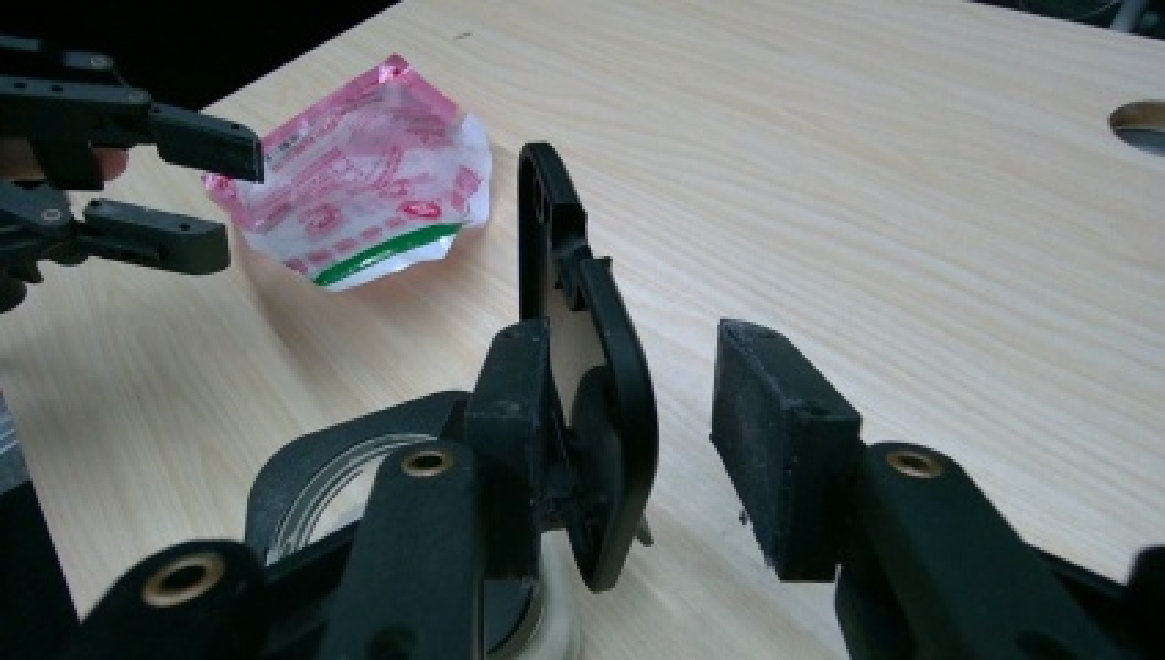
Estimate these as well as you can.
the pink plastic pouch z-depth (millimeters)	344
